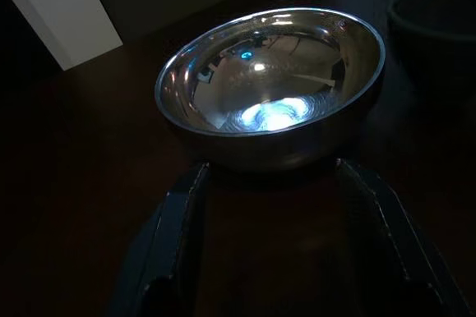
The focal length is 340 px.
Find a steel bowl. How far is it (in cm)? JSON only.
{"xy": [270, 89], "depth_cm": 29.0}
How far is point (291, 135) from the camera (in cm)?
18.5
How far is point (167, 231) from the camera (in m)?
0.074
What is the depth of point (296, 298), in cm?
17.9
